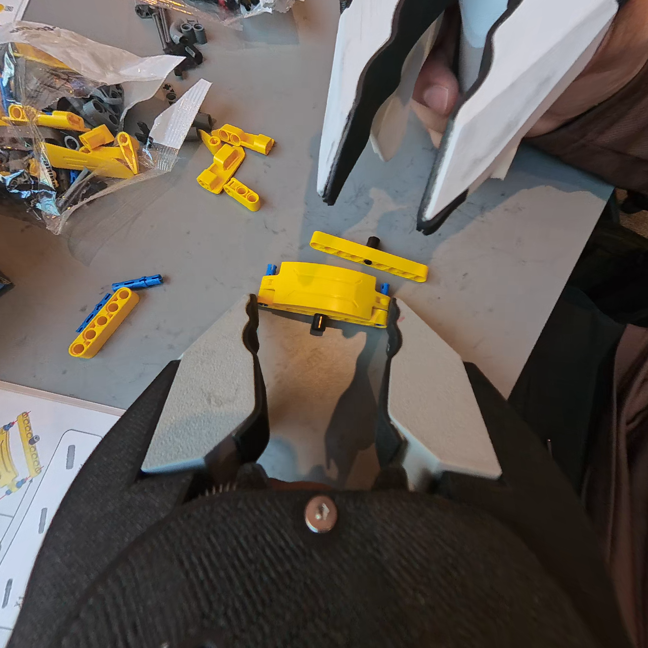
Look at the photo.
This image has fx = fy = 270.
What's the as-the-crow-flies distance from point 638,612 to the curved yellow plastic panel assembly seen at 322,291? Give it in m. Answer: approx. 0.286m
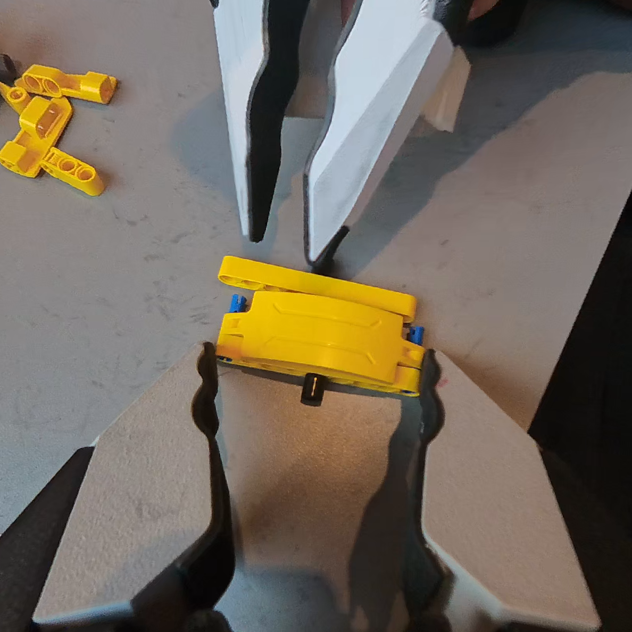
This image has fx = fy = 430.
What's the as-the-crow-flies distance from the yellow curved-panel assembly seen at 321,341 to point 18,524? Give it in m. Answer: approx. 0.091m
